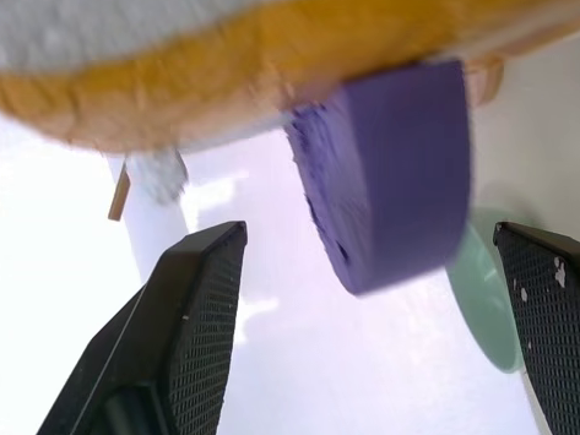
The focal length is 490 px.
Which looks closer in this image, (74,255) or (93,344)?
(93,344)

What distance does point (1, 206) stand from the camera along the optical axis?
52.1 centimetres

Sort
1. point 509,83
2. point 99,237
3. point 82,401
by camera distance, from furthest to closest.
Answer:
point 99,237 > point 509,83 > point 82,401

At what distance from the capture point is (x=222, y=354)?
8.7 cm

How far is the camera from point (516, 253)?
9.3cm

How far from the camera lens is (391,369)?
57.3 centimetres

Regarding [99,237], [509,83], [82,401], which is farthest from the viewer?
[99,237]

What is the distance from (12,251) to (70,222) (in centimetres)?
6.6

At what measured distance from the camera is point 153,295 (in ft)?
0.239

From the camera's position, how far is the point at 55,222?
525mm

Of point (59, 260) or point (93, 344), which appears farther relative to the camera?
point (59, 260)

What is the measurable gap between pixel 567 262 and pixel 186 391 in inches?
2.41

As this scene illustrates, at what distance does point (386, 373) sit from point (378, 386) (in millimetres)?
19

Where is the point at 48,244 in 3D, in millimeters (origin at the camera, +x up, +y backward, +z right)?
(-28, -527, -252)

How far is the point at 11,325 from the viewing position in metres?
0.534

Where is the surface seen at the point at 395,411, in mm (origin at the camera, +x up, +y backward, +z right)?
(-233, -582, 127)

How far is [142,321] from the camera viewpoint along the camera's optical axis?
2.72 inches

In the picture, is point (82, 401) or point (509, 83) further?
point (509, 83)

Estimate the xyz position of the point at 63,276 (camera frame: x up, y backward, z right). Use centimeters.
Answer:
(-6.2, -53.1, -23.8)

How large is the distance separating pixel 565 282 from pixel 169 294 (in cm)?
6.1

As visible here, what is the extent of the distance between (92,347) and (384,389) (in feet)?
1.835

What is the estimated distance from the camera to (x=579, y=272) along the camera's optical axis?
72 mm

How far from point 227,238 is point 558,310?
5.8cm
